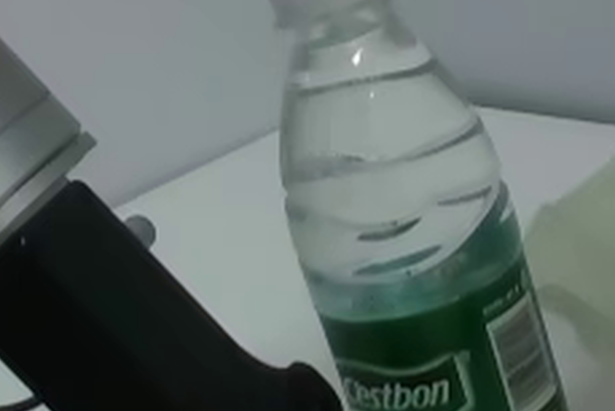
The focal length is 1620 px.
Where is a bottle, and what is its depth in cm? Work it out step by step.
Location: (412, 253)
Opposite edges: (306, 281), (517, 215)
Size in the image = sqrt((517 - 306)**2 + (281 - 215)**2) = 221 px
Physical size ~ 5.9 cm
Distance = focal length * physical size / size in the image = 1620 * 5.9 / 221 = 43.2 cm
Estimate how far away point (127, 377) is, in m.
0.33
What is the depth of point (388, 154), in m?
0.42
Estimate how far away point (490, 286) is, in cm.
42.5
